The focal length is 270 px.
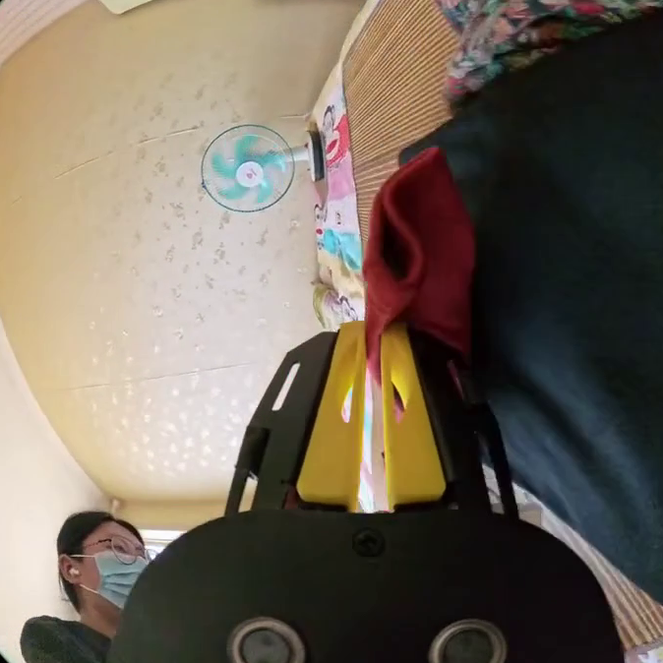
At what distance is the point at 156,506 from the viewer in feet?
6.659

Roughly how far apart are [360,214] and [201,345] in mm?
1187

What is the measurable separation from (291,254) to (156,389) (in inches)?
46.01

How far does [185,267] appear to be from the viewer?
1.216 metres

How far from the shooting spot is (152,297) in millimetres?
1252

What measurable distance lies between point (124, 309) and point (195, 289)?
0.440 meters

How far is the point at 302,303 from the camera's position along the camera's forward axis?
4.653 ft

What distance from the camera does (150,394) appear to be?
4.974ft

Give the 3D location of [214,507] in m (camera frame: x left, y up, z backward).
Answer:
(1.077, -1.550, -2.063)

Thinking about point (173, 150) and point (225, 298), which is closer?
point (173, 150)

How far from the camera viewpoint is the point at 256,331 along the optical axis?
1456 mm

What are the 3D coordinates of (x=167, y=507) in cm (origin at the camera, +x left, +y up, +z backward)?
(158.1, -162.5, -203.5)

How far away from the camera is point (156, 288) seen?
1.236 m

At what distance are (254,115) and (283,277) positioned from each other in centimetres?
76.8

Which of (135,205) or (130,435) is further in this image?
(130,435)

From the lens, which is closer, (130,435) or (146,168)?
(146,168)

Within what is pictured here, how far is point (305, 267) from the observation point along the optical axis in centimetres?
132.7

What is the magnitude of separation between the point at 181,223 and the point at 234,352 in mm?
730

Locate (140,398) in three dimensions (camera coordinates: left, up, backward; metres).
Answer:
(1.240, -0.428, -1.515)

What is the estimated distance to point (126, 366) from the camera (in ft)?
4.580

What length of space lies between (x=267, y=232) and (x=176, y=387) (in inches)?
42.11
